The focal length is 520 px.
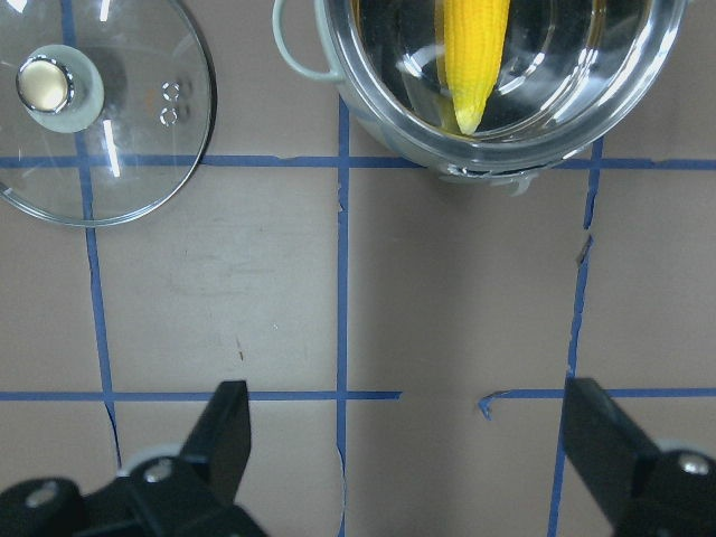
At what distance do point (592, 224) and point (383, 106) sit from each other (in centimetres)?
27.0

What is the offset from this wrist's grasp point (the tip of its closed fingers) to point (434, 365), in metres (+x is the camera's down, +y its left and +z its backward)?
(0.063, -0.058, -0.380)

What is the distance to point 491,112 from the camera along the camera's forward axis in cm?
43.6

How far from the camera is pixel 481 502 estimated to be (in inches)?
22.78

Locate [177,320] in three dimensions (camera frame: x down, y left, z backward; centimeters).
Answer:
(5.3, 18.8, -51.8)

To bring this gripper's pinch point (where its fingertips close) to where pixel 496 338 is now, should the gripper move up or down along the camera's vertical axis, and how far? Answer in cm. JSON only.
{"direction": "down", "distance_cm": 3.5}

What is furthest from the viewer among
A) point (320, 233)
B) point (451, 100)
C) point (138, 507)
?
point (320, 233)

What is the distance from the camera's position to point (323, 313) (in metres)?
0.521

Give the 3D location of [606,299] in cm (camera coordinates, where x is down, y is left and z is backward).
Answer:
(3.3, -24.2, -52.9)

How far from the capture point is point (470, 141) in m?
0.361

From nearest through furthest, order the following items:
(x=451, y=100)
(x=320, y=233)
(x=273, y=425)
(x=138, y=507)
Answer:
(x=138, y=507) → (x=451, y=100) → (x=320, y=233) → (x=273, y=425)

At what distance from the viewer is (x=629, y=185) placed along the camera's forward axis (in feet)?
1.648

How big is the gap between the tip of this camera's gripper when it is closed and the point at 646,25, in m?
0.328

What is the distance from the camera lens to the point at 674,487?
0.305 ft

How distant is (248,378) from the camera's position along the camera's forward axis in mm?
535

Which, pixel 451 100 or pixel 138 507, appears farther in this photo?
pixel 451 100

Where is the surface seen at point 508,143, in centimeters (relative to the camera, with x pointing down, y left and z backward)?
(-8.5, -9.7, -36.1)

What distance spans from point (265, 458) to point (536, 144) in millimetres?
415

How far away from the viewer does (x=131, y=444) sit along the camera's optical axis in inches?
21.57

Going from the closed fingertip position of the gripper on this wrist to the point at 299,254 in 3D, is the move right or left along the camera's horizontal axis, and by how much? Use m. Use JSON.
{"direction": "left", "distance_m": 0.077}

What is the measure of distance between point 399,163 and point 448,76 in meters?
0.106

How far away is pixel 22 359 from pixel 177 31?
354mm

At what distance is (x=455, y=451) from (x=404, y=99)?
1.206 ft

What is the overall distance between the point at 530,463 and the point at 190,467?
54.0 centimetres

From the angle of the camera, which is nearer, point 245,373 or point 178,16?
point 178,16

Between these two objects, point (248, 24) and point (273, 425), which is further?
point (273, 425)

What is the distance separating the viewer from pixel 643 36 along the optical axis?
35.0 cm
